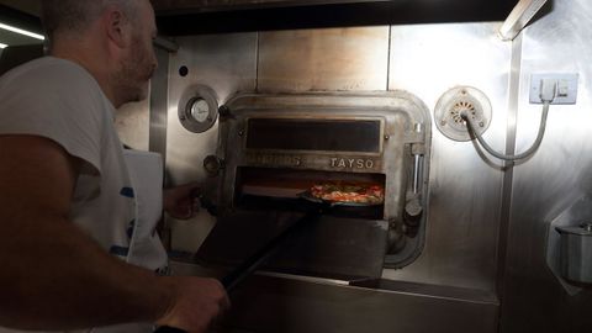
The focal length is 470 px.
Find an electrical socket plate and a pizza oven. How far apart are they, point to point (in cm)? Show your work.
Electrical socket plate: at (561, 91), depth ≈ 135.9 cm
Pizza oven: at (312, 158), depth ≈ 163.6 cm
Offset across the image ≈ 73.8 cm
Depth offset = 163.6 - 135.9 = 27.7 cm
Total distance = sqrt(offset across the image^2 + depth offset^2) = sqrt(73.8^2 + 27.7^2) = 78.8 cm
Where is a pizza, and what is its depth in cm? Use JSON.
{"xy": [349, 193], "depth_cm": 164.4}
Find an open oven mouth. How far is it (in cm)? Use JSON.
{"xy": [294, 188], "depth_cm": 168.6}
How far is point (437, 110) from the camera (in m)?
1.58
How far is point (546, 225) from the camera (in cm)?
138.5
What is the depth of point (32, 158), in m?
0.80
